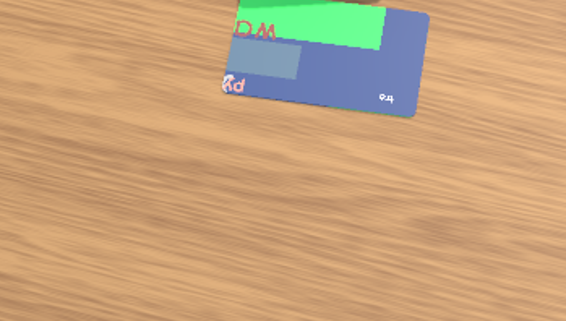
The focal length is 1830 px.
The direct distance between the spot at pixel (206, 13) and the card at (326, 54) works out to six centimetres.
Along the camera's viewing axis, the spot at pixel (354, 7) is eighty-three centimetres out.
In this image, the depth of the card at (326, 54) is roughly eighty-two centimetres.
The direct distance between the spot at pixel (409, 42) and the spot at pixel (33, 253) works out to nineteen centimetres.
